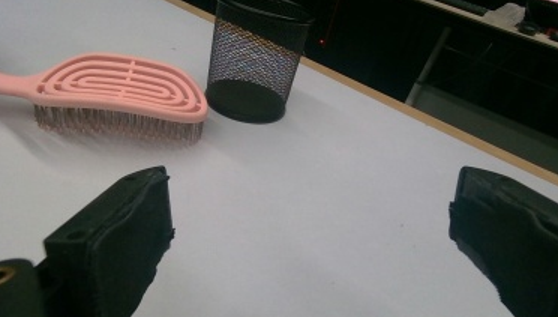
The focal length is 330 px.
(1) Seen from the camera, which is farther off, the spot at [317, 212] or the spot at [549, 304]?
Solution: the spot at [317, 212]
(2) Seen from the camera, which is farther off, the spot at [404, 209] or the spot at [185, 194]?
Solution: the spot at [404, 209]
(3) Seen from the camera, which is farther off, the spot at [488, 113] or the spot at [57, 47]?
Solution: the spot at [488, 113]
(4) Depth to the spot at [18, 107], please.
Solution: 24.2cm
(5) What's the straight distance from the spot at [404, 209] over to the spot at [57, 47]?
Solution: 36.9cm
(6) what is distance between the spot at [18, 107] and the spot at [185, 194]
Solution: 14.9cm
